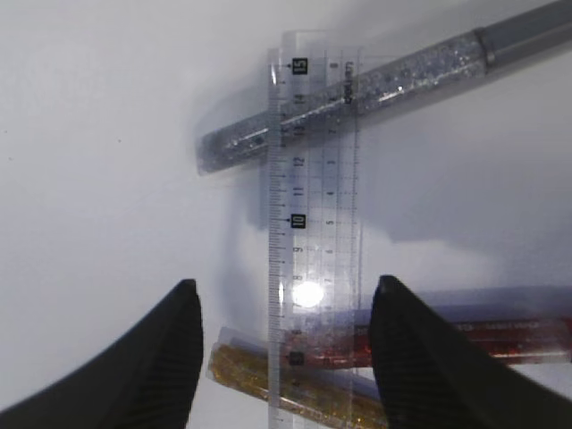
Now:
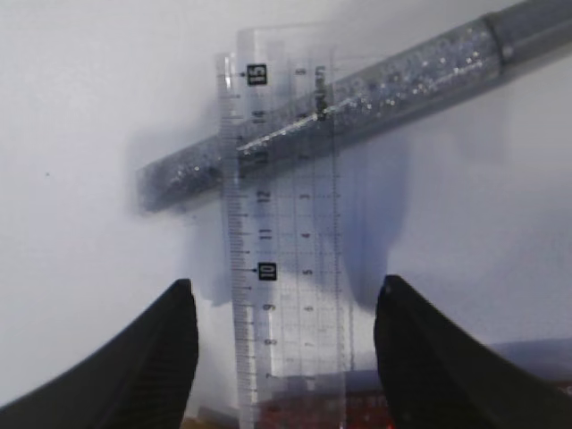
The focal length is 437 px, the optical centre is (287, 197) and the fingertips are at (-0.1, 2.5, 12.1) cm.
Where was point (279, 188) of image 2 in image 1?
[311, 155]
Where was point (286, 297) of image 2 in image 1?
[312, 242]
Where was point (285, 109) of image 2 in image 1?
[320, 93]
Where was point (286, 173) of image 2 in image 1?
[318, 144]
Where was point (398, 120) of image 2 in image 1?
[407, 105]
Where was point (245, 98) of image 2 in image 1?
[289, 84]
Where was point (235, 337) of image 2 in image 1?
[269, 272]
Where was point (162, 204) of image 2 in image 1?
[217, 166]
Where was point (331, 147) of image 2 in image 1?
[354, 125]
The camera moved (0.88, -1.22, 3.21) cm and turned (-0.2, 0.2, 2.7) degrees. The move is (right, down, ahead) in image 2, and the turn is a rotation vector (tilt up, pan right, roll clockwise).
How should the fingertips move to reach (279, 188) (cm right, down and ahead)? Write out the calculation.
Same point in image 1: (311, 155)
Lens distortion: small
Without the rotation = (311, 155) rotated by (0.2, -0.2, -2.7) degrees = (307, 152)
Disparity in y = 152 - 188 = -36 px
Pixels from centre = 152 - 197 = -45 px
Depth = (focal length * move down - pixels from centre * move ahead) / disparity = (437 * (-1.22) - (-45) * 3.21) / (-36) = (-533.14 - (-144.45)) / (-36) = -388.69 / (-36) = 10.8 cm
Right of the camera = (x - centre x) * depth / focal length = (279 - 287) * 10.8 / 437 = -0.2 cm
Down from the camera = (y - centre y) * depth / focal length = (188 - 197) * 10.8 / 437 = -0.2 cm
Offset = (right, down, depth) - fingertips = (-0.2, -0.2, 10.8) - (-0.1, 2.5, 12.1) = (-0.1, -2.7, -1.3) cm
If I closed now, would that point be between the fingertips? no
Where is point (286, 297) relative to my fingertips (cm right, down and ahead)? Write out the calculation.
Same point in image 1: (312, 242)
Lens distortion: small
Without the rotation = (312, 242) rotated by (0.2, -0.2, -2.7) degrees = (313, 239)
Disparity in y = 239 - 297 = -58 px
Pixels from centre = 239 - 197 = 42 px
Depth = (focal length * move down - pixels from centre * move ahead) / disparity = (437 * (-1.22) - 42 * 3.21) / (-58) = (-533.14 - 134.82) / (-58) = -667.96 / (-58) = 11.5 cm
Right of the camera = (x - centre x) * depth / focal length = (286 - 287) * 11.5 / 437 = 0.0 cm
Down from the camera = (y - centre y) * depth / focal length = (297 - 197) * 11.5 / 437 = 2.6 cm
Offset = (right, down, depth) - fingertips = (0.0, 2.6, 11.5) - (-0.1, 2.5, 12.1) = (0.1, 0.1, -0.6) cm
If I closed now, would that point be between the fingertips? yes
